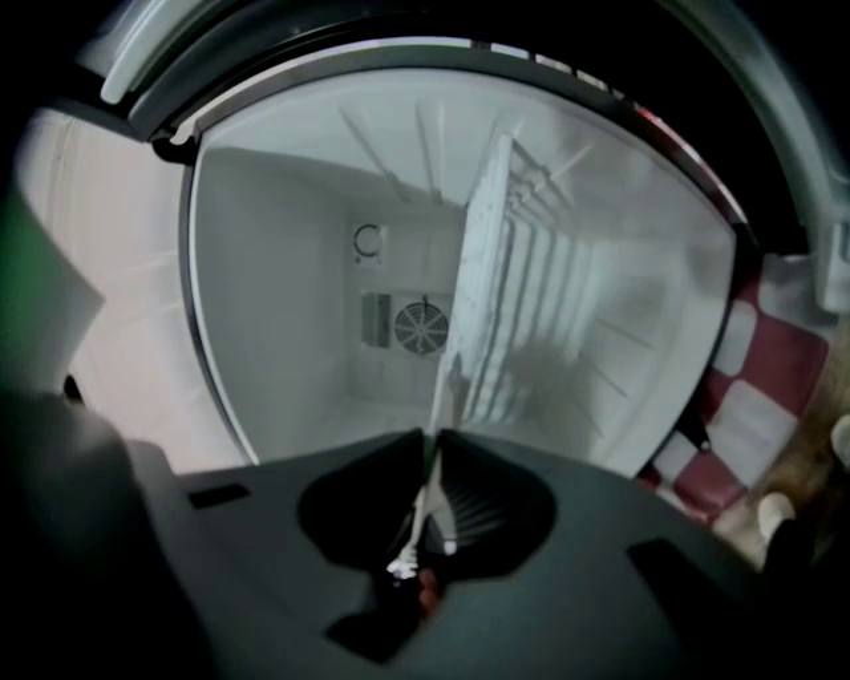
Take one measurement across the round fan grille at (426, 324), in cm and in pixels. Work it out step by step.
True size ≈ 7.9 cm
Endpoints: (403, 347), (440, 311)
Size in pixels = √((440 − 403)² + (347 − 311)²) = 52 px
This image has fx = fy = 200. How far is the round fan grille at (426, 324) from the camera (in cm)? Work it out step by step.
Depth = focal length × true size ÷ size in pixels = 200 × 7.9 ÷ 52 = 30.4 cm
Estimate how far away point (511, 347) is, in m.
0.307
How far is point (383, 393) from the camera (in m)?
0.352
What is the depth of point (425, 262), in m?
0.268
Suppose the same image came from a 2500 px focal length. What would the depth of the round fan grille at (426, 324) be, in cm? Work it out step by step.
Depth = focal length × true size ÷ size in pixels = 2500 × 7.9 ÷ 52 = 379.8 cm
